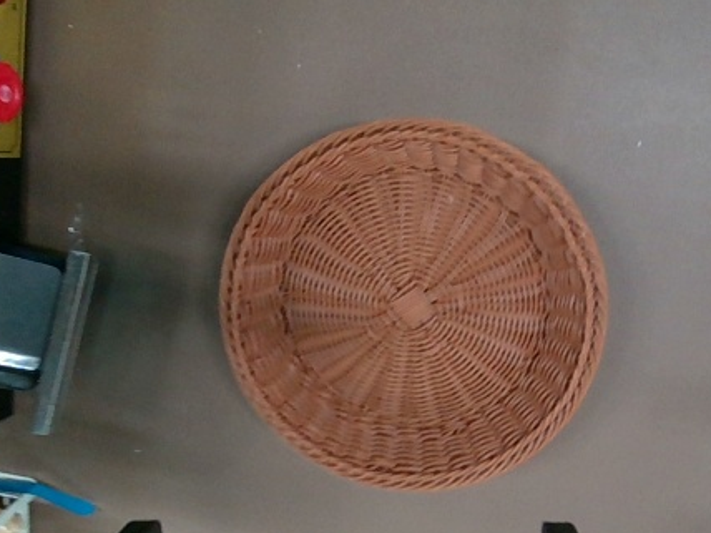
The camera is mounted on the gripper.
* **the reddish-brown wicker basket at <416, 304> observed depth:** 525 millimeters
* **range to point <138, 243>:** 567 millimeters
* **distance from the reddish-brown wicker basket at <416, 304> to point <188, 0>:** 291 millimeters
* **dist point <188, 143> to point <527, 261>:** 288 millimeters
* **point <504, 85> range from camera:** 492 millimeters
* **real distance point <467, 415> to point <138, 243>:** 316 millimeters
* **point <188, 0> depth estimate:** 519 millimeters
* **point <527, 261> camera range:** 499 millimeters
